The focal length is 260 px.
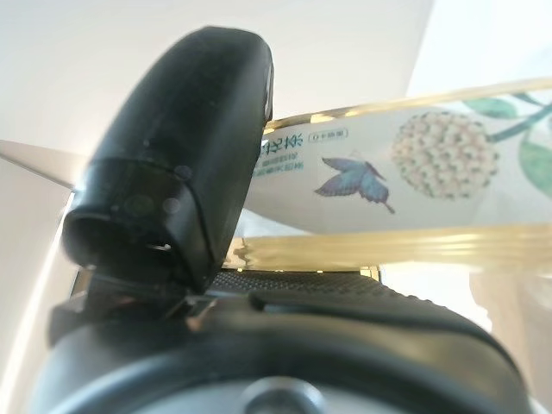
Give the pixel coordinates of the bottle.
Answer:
(414, 172)

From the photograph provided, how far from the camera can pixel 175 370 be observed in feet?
0.141

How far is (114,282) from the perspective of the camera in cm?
5.4

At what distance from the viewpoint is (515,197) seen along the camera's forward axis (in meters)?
0.072

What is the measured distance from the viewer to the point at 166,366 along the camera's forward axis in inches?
1.70

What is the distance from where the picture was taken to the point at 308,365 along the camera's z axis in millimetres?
42

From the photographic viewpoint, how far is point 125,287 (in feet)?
0.178

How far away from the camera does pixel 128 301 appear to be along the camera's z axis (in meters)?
0.053

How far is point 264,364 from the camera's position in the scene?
4.3 cm
